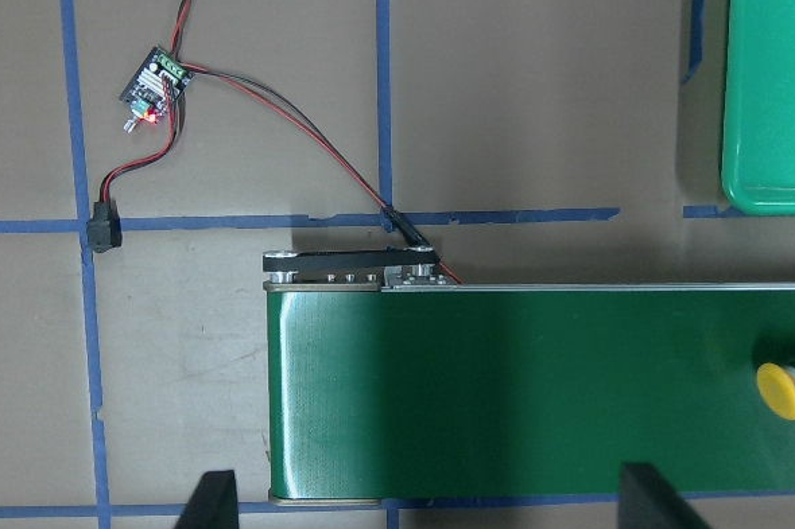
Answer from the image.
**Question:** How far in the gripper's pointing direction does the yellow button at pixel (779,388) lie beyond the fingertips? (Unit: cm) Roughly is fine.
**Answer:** The yellow button at pixel (779,388) is 25 centimetres ahead.

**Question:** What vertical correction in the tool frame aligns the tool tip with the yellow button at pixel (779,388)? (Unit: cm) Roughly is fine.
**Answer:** In the gripper frame, the vertical correction needed to align with the yellow button at pixel (779,388) is 6 centimetres down.

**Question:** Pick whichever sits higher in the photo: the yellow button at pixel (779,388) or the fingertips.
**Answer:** In the photo, the yellow button at pixel (779,388) appears higher than the fingertips.

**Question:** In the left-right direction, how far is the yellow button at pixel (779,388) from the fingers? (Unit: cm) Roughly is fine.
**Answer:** 26 centimetres right, more or less.

